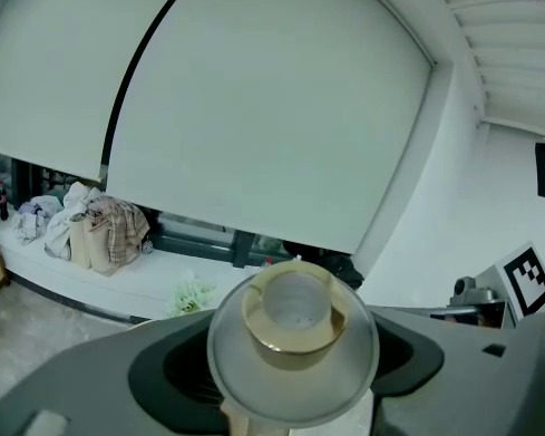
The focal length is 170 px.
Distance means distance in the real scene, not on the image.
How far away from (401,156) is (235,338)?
1.472m

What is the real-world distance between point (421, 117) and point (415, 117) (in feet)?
0.178

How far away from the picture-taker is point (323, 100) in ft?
2.554

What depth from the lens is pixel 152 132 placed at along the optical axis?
2.149ft

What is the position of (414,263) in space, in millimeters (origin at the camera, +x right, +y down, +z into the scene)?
(1291, 412, 1196)

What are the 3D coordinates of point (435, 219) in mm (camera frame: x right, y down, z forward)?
(1364, -10, 1046)

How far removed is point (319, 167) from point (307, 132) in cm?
20.8

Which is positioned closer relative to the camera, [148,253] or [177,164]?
[177,164]

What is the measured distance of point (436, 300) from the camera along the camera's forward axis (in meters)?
0.958

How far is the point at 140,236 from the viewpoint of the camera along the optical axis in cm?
74.2

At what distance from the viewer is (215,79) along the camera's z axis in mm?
640

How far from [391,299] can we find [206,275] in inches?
66.27

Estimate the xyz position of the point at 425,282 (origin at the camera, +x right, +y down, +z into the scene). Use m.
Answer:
(1.326, 0.560, 1.062)

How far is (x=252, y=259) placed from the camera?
1.147 m

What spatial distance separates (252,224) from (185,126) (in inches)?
23.32

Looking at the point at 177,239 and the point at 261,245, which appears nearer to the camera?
the point at 177,239

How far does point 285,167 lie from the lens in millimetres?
871

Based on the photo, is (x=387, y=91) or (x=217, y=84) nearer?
(x=217, y=84)

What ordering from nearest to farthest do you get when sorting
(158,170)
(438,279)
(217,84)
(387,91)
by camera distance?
(217,84) < (158,170) < (387,91) < (438,279)

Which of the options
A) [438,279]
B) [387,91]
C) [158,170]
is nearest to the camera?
[158,170]

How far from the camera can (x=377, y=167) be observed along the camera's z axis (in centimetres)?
100.7

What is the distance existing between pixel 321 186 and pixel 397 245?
77.4 centimetres

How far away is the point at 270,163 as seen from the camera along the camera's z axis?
84.3 centimetres
